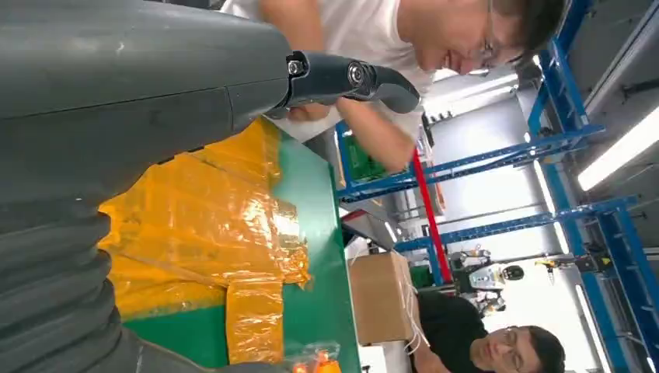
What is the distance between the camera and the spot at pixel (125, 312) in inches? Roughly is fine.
12 inches.
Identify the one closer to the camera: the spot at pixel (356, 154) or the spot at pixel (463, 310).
The spot at pixel (463, 310).
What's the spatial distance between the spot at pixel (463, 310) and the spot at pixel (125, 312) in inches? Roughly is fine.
43 inches.
